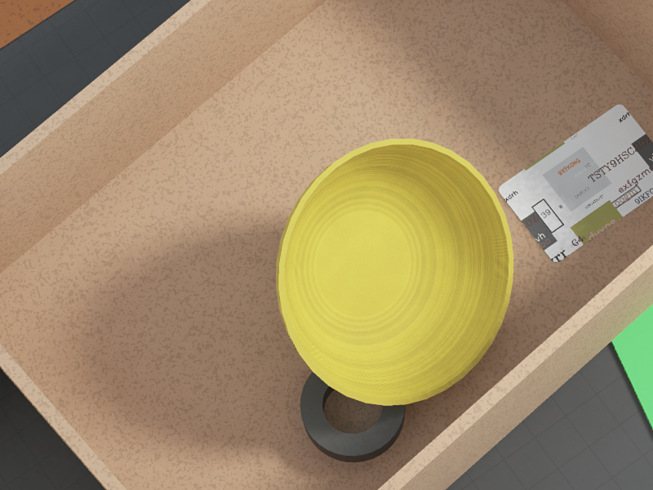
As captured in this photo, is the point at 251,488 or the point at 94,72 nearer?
the point at 251,488

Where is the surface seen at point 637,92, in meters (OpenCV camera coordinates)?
(0.174, -0.085, 1.215)

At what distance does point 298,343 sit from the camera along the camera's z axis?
3.611 ft

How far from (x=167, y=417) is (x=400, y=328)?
0.135m

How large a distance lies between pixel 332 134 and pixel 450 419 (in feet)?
0.574

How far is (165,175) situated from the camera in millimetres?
1213

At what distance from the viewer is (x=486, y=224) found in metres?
1.158

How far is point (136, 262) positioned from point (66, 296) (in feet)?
0.140

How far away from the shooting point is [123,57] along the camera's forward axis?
3.637 feet

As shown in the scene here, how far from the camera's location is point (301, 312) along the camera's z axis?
1137 mm

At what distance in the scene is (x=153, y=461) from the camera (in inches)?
46.00

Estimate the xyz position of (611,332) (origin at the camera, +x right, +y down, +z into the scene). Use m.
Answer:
(0.152, 0.047, 1.154)

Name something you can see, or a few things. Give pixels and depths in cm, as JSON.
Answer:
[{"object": "bowl", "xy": [395, 271], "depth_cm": 116.9}]

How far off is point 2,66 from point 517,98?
0.965 feet

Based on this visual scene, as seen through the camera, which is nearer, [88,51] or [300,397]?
[300,397]

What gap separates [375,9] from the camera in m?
1.236

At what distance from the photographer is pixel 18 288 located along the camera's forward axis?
1199 mm
